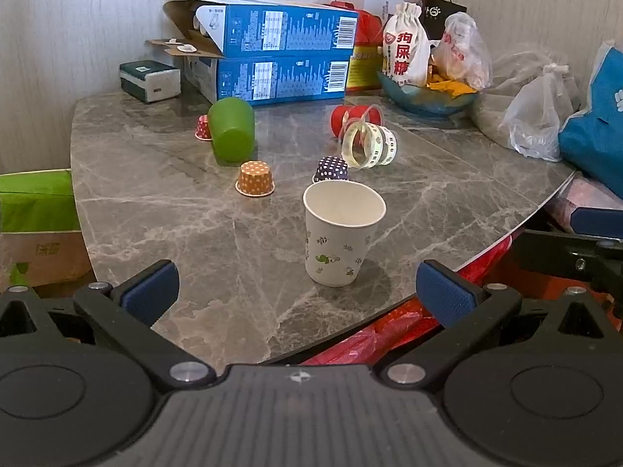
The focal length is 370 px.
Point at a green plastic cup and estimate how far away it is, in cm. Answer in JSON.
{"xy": [232, 119], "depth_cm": 50.3}
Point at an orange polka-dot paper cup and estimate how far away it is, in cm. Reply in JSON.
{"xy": [254, 182], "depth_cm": 44.1}
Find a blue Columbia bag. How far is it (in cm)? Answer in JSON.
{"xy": [607, 139], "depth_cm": 51.3}
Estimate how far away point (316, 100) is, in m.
0.797
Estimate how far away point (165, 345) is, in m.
0.066
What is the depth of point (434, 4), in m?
1.018
